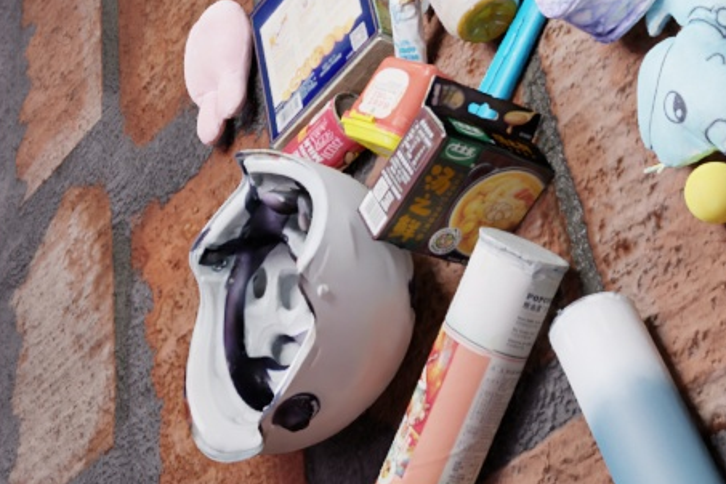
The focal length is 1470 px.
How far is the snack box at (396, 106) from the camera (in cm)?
123.8
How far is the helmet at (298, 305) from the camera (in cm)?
120.9
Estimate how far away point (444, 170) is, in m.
1.098
